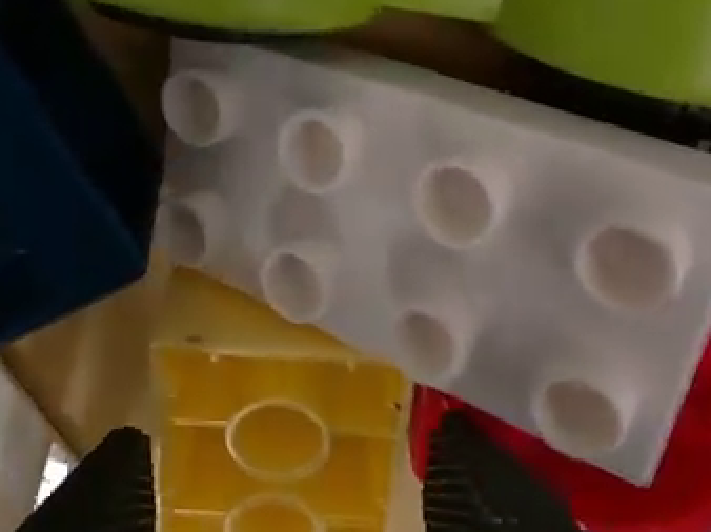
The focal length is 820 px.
If this photo were rotated 180 degrees, which side of the white brick at (438,213) would the yellow block at (276,486) be on: left or right?
right

Numbering them 1 and 2 from the left in this photo, which gets number 1, the white brick at (438,213) or the yellow block at (276,486)?
the yellow block

